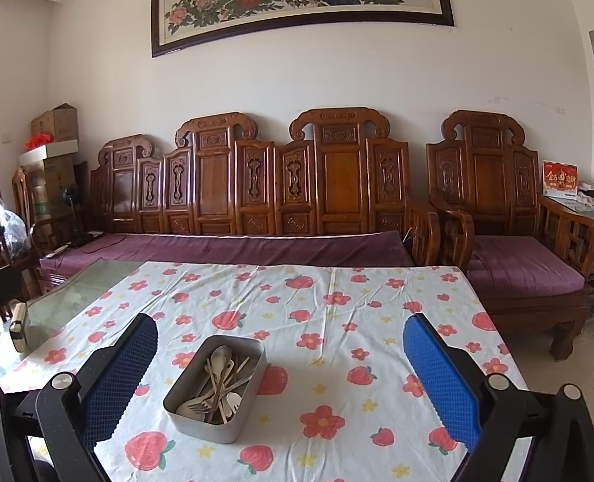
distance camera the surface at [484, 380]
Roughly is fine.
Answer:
7 cm
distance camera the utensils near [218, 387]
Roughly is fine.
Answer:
46 cm
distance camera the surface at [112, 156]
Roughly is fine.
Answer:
175 cm
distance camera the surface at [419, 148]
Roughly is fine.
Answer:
145 cm
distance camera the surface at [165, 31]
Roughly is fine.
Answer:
144 cm
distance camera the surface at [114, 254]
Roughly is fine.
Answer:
142 cm
